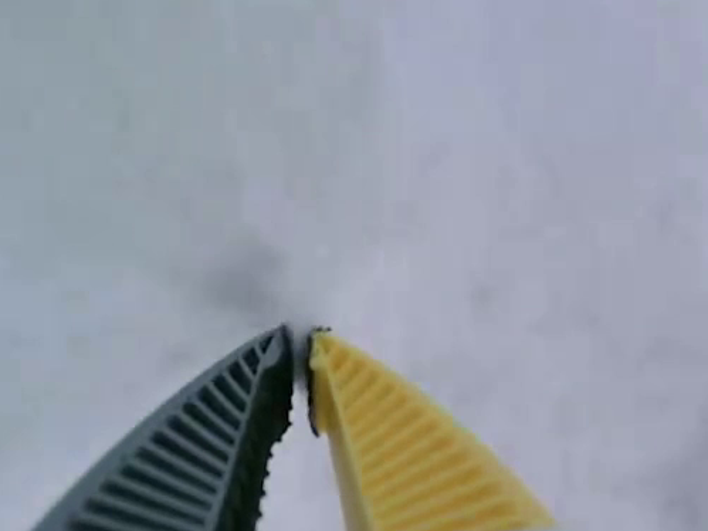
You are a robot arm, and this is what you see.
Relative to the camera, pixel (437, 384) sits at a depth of 16.2 centimetres.
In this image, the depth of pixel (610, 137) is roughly 15.0 centimetres.
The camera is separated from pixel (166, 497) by 9.0 centimetres.
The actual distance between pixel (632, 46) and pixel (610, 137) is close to 2.0 centimetres.
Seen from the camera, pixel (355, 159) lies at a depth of 14.8 centimetres.
